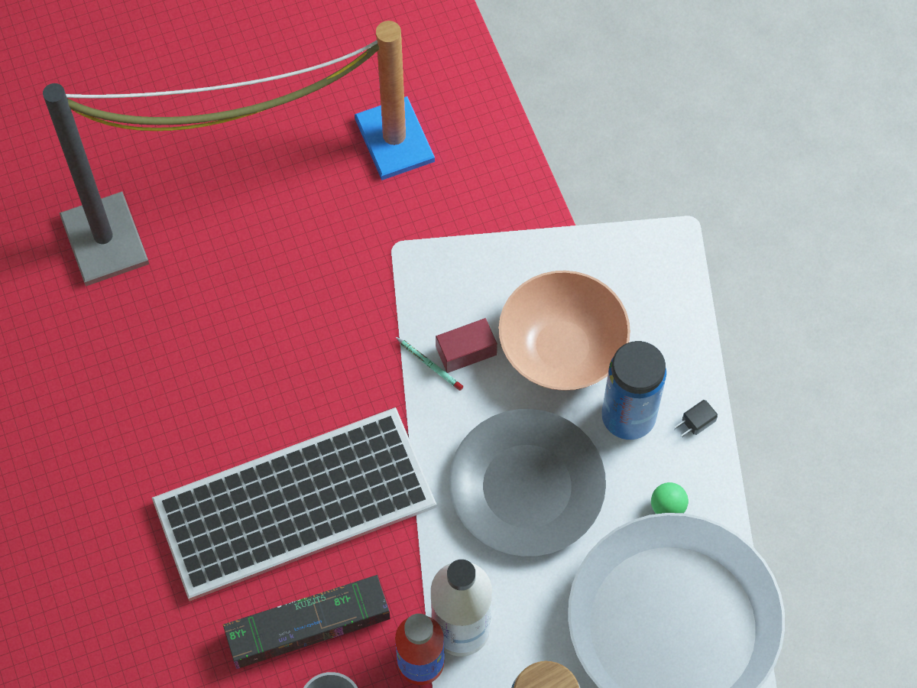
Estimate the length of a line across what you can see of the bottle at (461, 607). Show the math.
Actual span ≈ 6.3 cm
Opposite edges: (431, 607), (490, 607)
Span in the image = 490 - 431 = 59 px
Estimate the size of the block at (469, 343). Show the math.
Actual span ≈ 6.8 cm
Opposite edges: (439, 355), (493, 335)
Span in the image = sqrt((493 - 439)^2 + (355 - 335)^2) = 58 px
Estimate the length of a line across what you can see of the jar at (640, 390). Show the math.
Actual span ≈ 6.2 cm
Opposite edges: (606, 384), (661, 395)
Span in the image = sqrt((661 - 606)^2 + (395 - 384)^2) = 56 px
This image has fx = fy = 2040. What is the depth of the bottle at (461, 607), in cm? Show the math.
Depth = focal length * actual span / span in the image = 2040 * 6.3 / 59 = 217.8 cm
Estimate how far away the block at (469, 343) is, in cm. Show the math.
Depth = focal length * actual span / span in the image = 2040 * 6.8 / 58 = 239.2 cm
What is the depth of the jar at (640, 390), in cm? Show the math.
Depth = focal length * actual span / span in the image = 2040 * 6.2 / 56 = 225.9 cm
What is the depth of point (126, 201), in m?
2.522
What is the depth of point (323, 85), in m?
2.370
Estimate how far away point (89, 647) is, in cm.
229.0
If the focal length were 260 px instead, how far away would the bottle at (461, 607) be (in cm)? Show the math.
Depth = focal length * actual span / span in the image = 260 * 6.3 / 59 = 27.8 cm
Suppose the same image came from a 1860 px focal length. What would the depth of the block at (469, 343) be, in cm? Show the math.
Depth = focal length * actual span / span in the image = 1860 * 6.8 / 58 = 218.1 cm
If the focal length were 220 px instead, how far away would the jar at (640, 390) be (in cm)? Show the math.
Depth = focal length * actual span / span in the image = 220 * 6.2 / 56 = 24.4 cm
